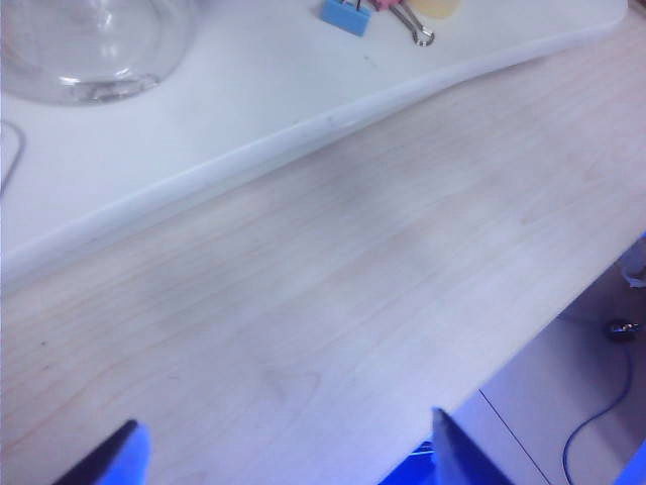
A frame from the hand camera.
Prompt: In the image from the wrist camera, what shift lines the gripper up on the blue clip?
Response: 1.8 centimetres to the right, 6.5 centimetres up

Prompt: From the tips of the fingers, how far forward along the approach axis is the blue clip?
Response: 21.6 centimetres

